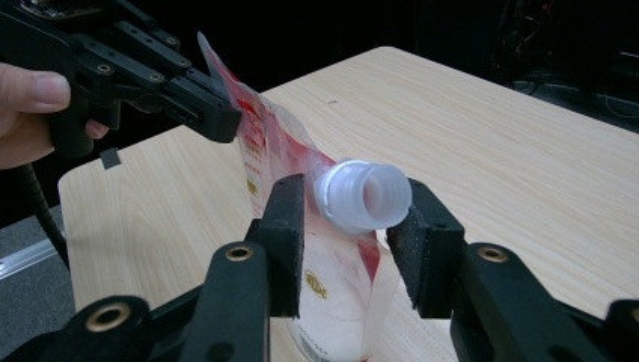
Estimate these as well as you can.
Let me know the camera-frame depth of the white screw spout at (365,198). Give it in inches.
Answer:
~3.2 in
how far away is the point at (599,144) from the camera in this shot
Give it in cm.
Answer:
~38.3 cm
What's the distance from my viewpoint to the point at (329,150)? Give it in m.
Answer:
~0.418 m
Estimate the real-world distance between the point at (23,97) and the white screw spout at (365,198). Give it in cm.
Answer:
~18.0 cm
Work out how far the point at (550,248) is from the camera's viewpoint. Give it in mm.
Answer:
~288 mm
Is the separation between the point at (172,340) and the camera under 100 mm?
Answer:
yes
